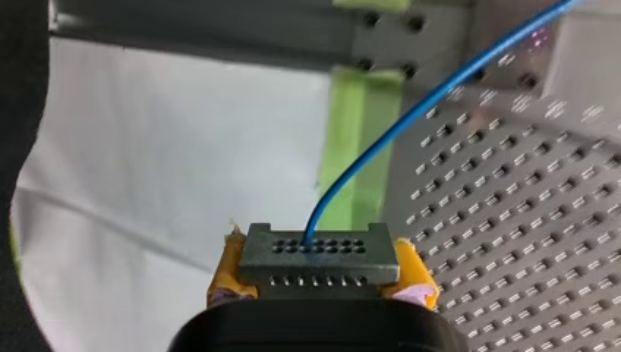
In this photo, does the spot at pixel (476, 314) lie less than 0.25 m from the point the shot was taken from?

Nope

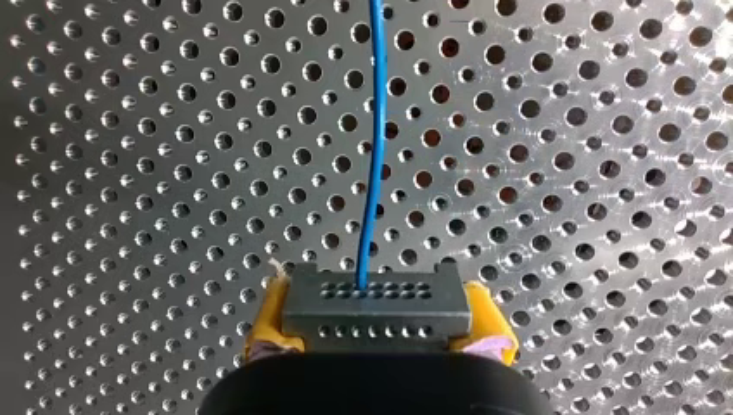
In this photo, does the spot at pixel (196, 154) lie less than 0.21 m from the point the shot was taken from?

Nope

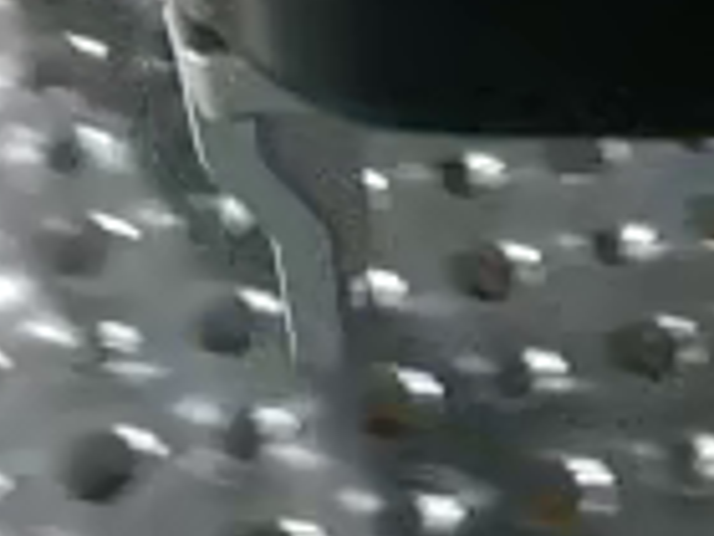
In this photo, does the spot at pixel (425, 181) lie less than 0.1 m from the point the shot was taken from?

Nope

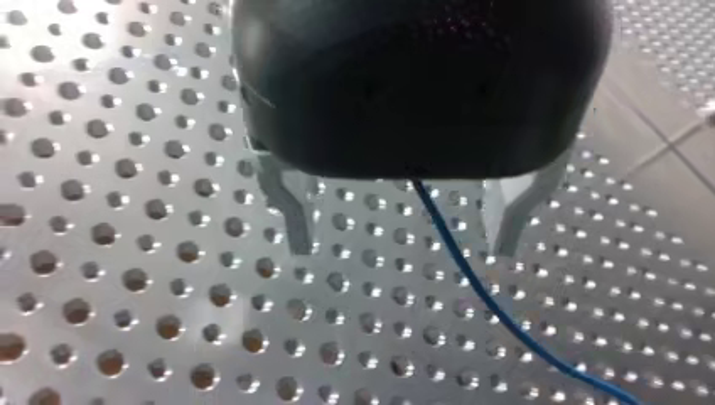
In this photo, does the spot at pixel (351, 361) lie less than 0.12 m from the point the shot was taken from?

Nope

